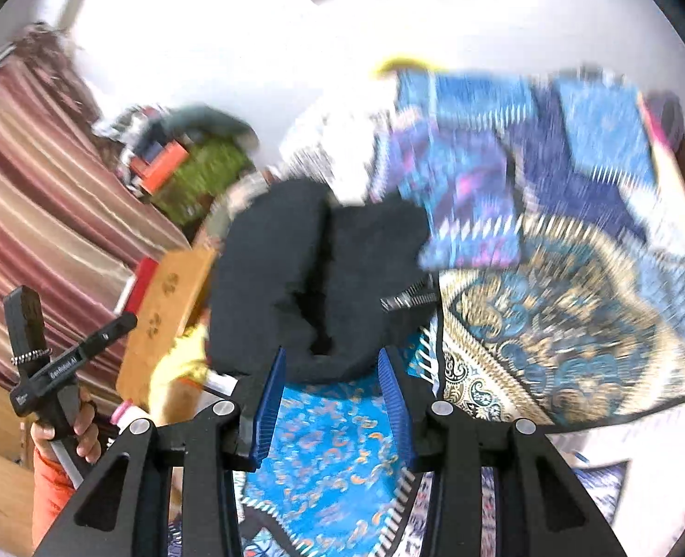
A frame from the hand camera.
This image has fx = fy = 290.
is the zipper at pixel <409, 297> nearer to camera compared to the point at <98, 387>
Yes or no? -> yes
